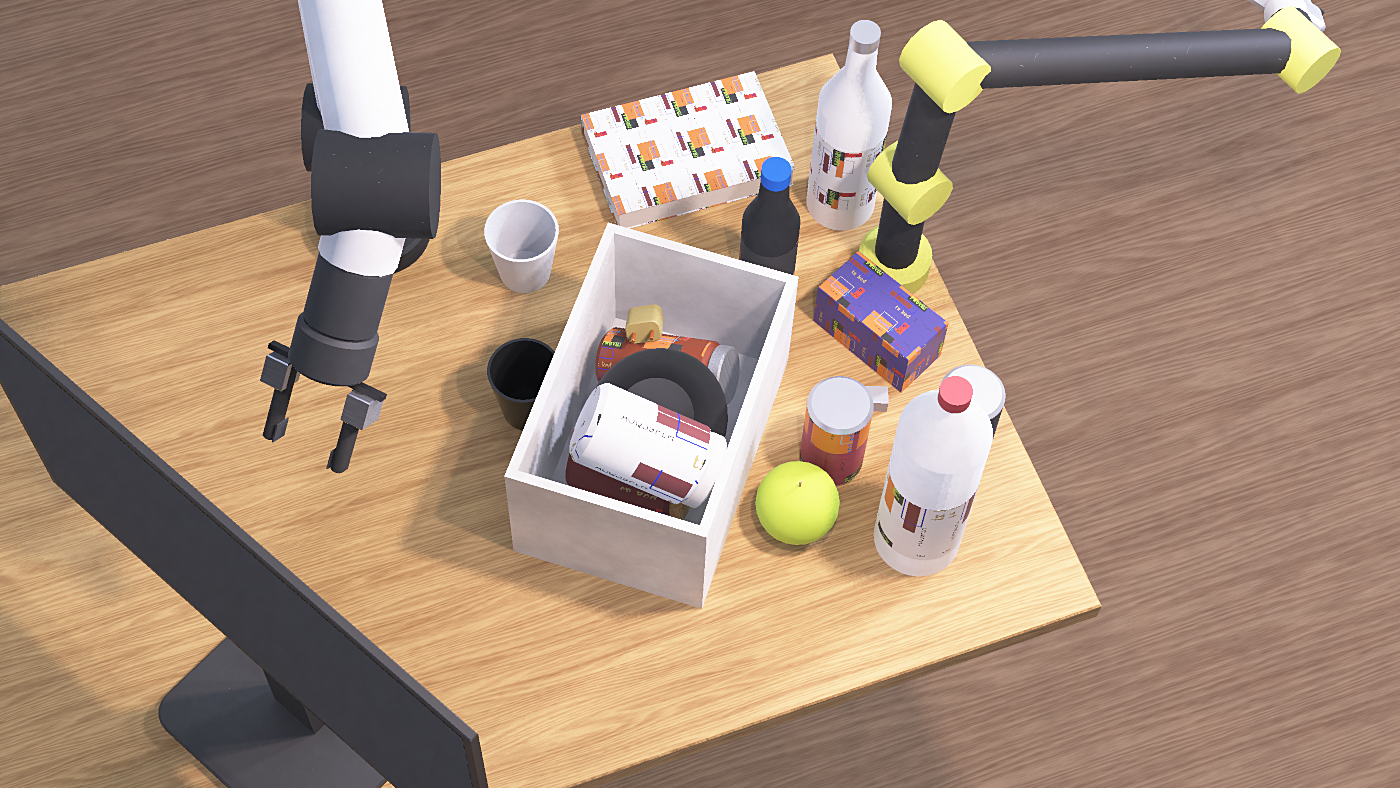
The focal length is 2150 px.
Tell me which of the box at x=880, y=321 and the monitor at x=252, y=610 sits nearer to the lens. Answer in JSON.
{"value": "monitor"}
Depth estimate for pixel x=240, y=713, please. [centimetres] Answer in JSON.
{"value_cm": 207}
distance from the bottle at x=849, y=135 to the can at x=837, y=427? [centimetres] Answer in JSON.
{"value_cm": 32}
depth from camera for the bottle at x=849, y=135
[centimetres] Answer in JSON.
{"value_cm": 221}
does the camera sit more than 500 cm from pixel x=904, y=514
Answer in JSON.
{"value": false}
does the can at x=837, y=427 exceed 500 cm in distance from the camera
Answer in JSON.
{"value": false}
